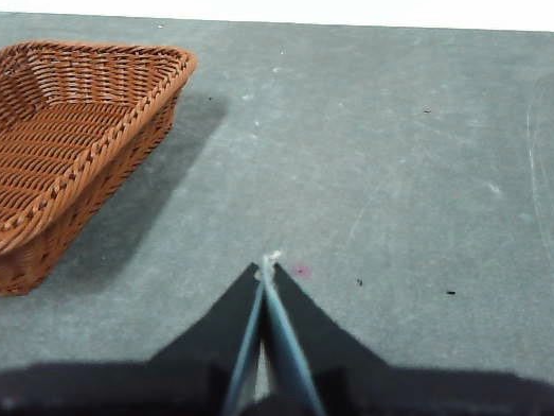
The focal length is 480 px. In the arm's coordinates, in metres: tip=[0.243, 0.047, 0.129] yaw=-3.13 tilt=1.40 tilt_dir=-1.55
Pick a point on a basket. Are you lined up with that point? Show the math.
Basket: pixel (39, 128)
Going straight down, the gripper lands: below the image
Error right in the image ≈ -0.209 m
Error up in the image ≈ 0.292 m
Image right, in the arm's axes = (cos(yaw), sin(yaw)) = (cos(-3.13), sin(-3.13)) = (-1.000, -0.012)
Image up, in the arm's axes = (-sin(yaw), cos(yaw)) = (0.012, -1.000)
Move = error right · image right + error up · image up = -0.209 · (-1.000, -0.012) + 0.292 · (0.012, -1.000) = (0.213, -0.289) m
New position = tip + move = (0.243, 0.047) + (0.213, -0.289) = (0.456, -0.242) m
Length of the move = √(0.213² + (-0.289)²) = 0.359 m
Lined up (within 0.02 m)? 0.359 ≥ 0.02, so no
